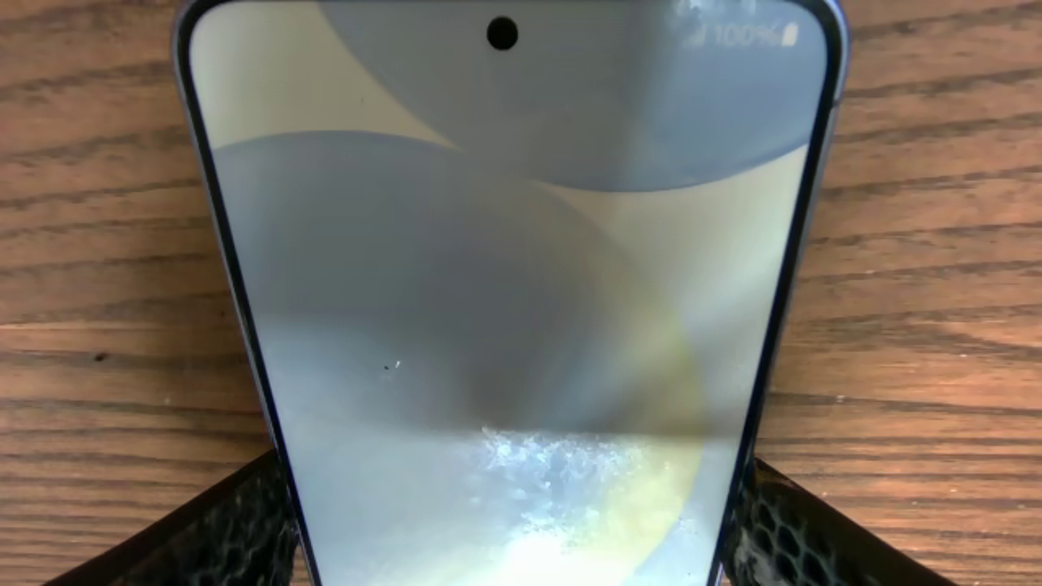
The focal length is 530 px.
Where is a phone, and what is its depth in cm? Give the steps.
Pixel: (505, 295)
Endpoints: (233, 292), (788, 292)
Apparent size = 788 − 233 = 555 px
Physical size ≈ 7.7 cm
Depth = focal length × physical size / apparent size = 530 × 7.7 / 555 = 7.4 cm
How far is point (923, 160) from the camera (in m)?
0.071
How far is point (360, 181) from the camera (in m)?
0.066
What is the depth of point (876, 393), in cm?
8.7
